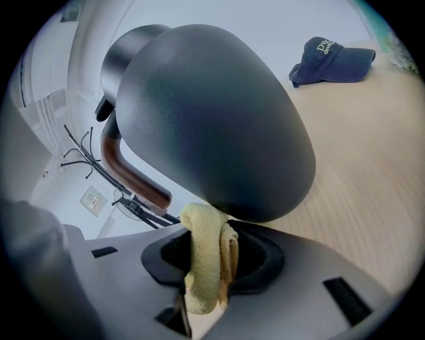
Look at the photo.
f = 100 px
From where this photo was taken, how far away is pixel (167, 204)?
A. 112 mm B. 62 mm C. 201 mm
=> A
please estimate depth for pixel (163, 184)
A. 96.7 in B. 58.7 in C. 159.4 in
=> B
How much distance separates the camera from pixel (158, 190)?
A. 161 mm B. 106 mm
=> B
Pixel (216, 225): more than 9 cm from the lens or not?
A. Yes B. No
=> B
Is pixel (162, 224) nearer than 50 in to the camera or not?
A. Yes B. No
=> A
